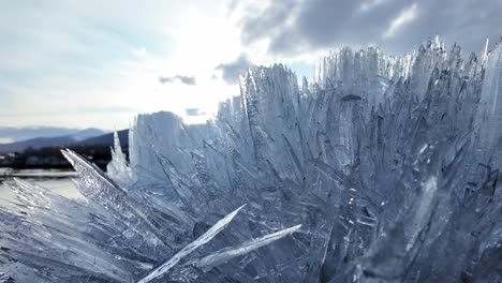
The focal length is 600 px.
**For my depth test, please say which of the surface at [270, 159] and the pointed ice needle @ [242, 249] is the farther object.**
surface at [270, 159]

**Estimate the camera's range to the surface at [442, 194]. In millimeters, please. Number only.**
362

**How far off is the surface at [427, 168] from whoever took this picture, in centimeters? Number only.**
37.4

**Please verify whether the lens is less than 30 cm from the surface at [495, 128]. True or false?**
False.

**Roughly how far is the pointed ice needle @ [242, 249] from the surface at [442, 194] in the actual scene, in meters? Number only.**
0.145

